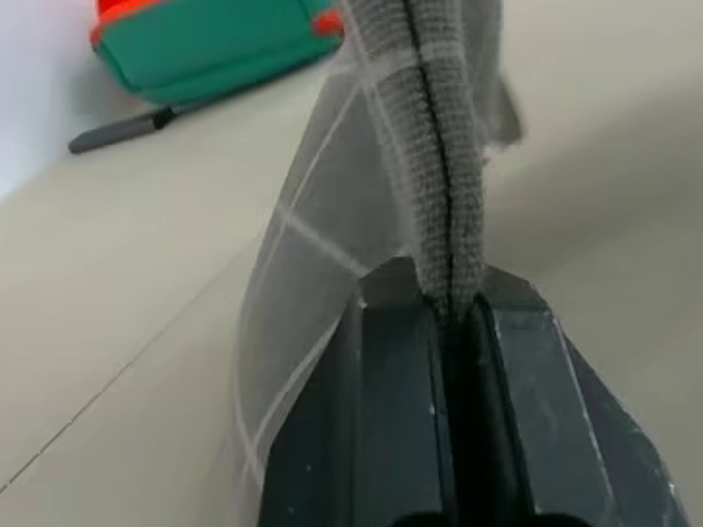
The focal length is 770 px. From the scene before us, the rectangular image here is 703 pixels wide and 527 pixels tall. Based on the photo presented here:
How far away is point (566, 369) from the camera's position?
0.068m

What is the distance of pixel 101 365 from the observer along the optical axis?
34.8 cm

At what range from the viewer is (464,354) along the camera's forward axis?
74mm

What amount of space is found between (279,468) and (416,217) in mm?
28

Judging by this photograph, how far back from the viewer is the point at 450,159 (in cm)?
7.7

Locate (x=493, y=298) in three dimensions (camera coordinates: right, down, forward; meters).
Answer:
(0.014, 0.003, 0.074)

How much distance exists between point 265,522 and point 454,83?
45mm

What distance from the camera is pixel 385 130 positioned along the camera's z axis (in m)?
0.079

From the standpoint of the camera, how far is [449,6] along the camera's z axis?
78 millimetres

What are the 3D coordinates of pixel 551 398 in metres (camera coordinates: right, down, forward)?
(0.017, 0.012, 0.065)

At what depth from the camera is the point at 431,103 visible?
7.6 cm

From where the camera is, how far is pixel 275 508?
0.062 meters

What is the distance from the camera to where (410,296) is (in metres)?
0.075

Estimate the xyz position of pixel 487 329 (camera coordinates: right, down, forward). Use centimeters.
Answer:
(1.3, 0.6, 7.1)
